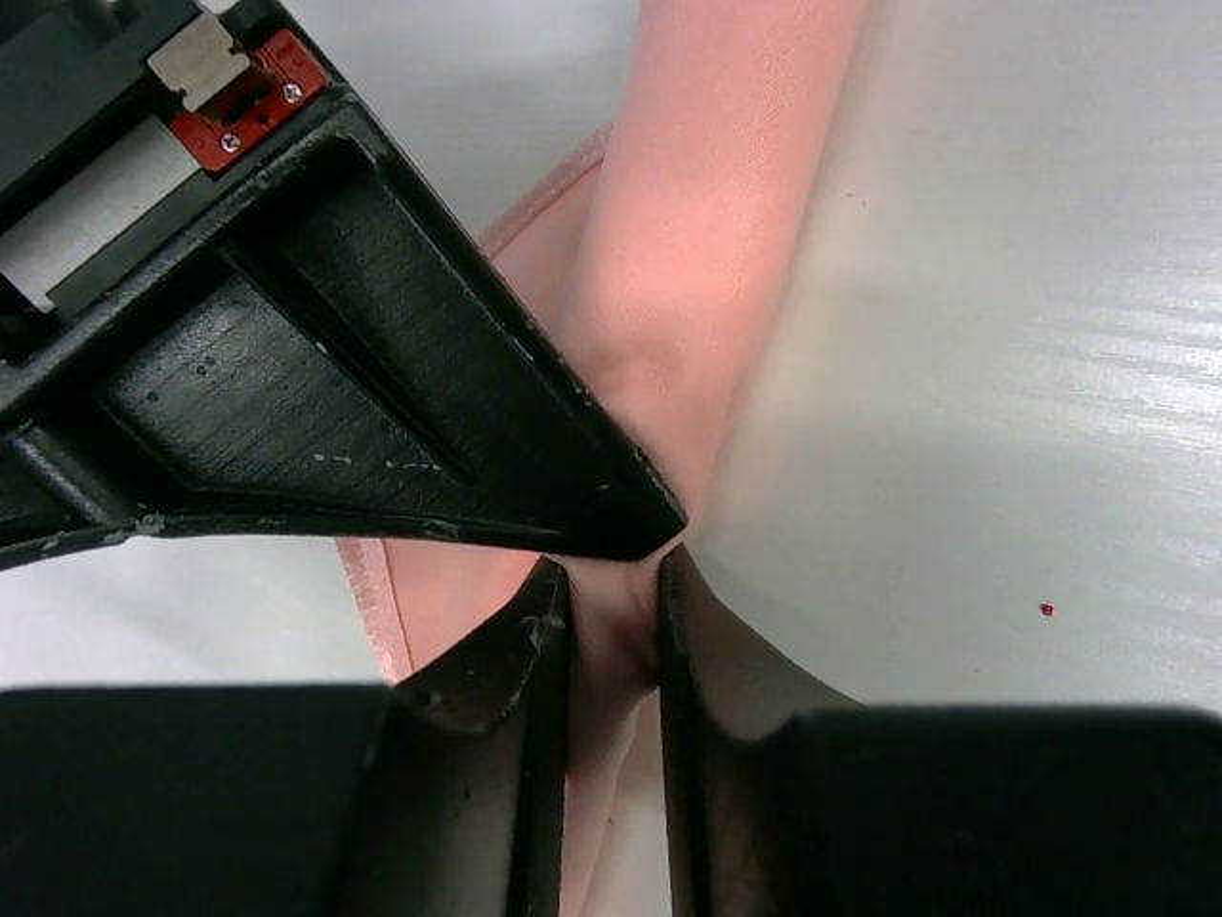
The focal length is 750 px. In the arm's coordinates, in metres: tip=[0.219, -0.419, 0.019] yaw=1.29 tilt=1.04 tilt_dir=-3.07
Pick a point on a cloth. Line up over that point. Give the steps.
Cloth: at (646, 256)
Spot straight below the gripper: (636, 553)
Offset right in the image ≈ 0.013 m
Offset up in the image ≈ 0.055 m
Image right, in the arm's axes = (cos(yaw), sin(yaw)) = (cos(1.29), sin(1.29)) = (0.277, 0.961)
Image up, in the arm's axes = (-sin(yaw), cos(yaw)) = (-0.961, 0.277)
Move = offset right × image right + offset up × image up = 0.013 × (0.277, 0.961) + 0.055 × (-0.961, 0.277) = (-0.049, 0.028) m
Target = tip + move = (0.219, -0.419) + (-0.049, 0.028) = (0.170, -0.391) m
Length of the move = √((-0.049)² + 0.028²) = 0.056 m
Already lined up (within 0.02 m)? 0.056 ≥ 0.02, so no
